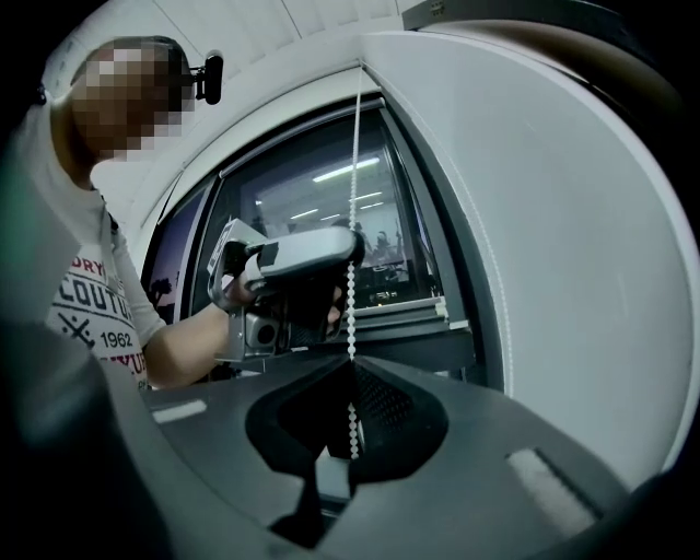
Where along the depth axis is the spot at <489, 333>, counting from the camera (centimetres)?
Somewhere near 20.6cm.
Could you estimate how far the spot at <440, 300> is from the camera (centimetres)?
I'd estimate 27.1cm.
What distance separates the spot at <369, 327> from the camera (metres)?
It's 0.291m away.
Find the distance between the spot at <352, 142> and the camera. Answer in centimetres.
The spot at <352, 142> sits about 46.2cm away.
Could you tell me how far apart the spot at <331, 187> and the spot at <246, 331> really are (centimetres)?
roughly 43.6cm
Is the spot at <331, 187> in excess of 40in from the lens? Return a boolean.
False
